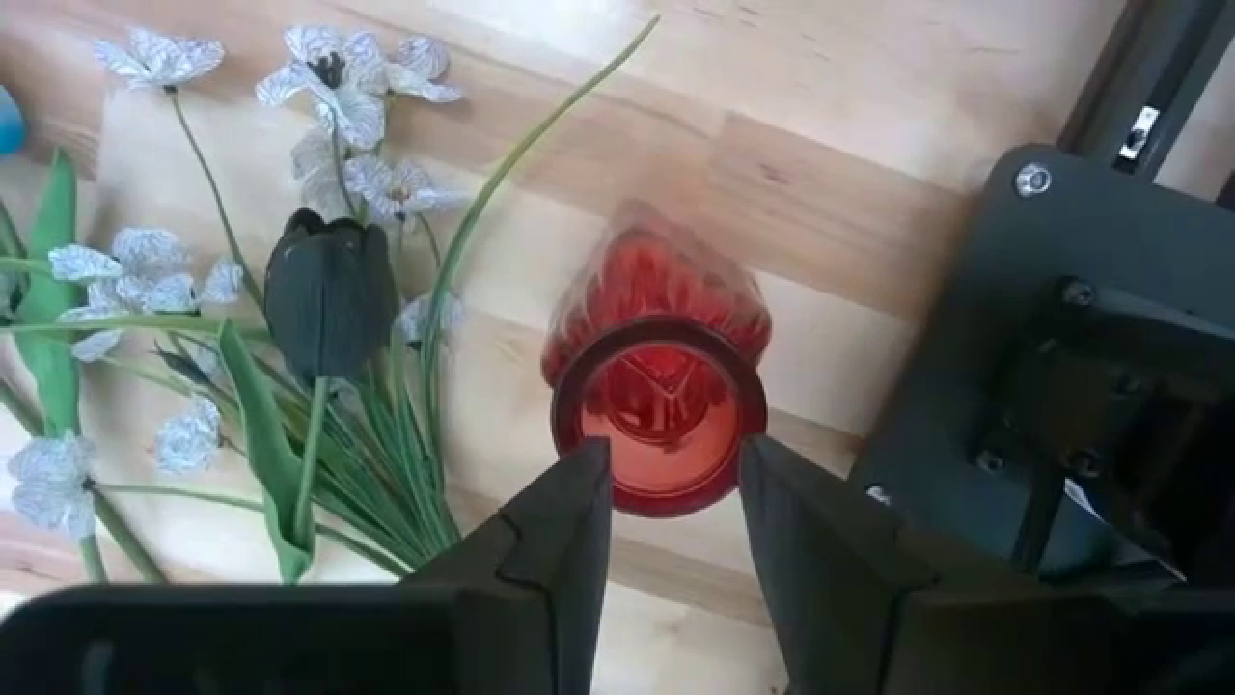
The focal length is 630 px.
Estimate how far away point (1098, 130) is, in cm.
18.2
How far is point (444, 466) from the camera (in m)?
0.230
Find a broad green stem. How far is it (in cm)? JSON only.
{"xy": [323, 379], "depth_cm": 19.0}
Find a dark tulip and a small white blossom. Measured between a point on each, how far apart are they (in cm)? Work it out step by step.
Dark tulip: at (332, 302), depth ≈ 16.9 cm
Small white blossom: at (161, 60), depth ≈ 19.0 cm
Gap across the image ≈ 9.8 cm
Depth gap = 19.0 − 16.9 = 2.1 cm
Distance = √(gap across the image² + depth gap²) = √(9.8² + 2.1²) = 10.0 cm
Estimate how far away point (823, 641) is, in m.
0.075
